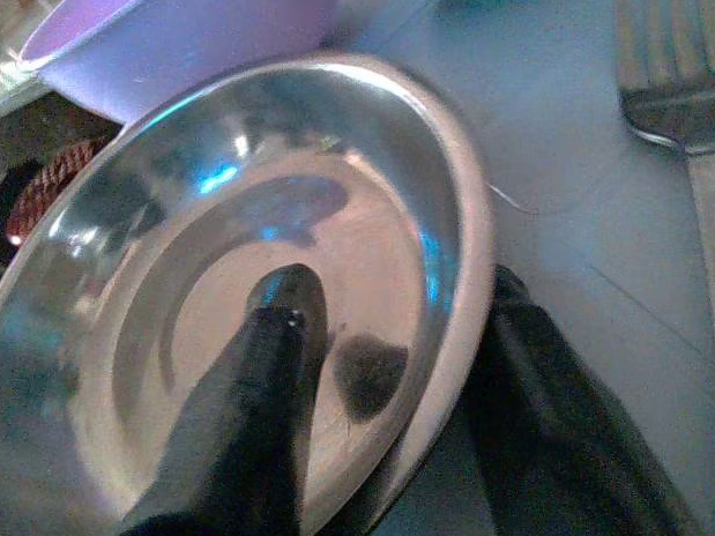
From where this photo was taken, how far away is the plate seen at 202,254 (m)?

Roughly 0.166 m from the viewpoint.

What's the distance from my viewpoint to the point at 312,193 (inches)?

5.9 in from the camera.

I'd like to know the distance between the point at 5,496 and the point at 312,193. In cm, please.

That's roughly 11.6 cm.

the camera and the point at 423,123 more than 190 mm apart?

no

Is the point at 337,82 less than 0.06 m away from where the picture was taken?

no

